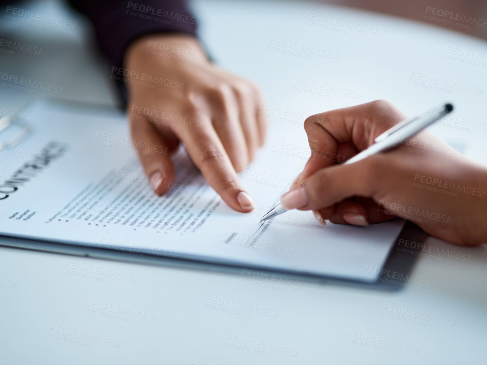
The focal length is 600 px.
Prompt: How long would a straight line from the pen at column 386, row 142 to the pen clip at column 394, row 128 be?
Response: 10 mm

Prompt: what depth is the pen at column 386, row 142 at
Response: 367 mm

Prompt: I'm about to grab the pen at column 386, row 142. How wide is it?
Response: 10 mm

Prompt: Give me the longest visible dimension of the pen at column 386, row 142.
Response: 134 mm

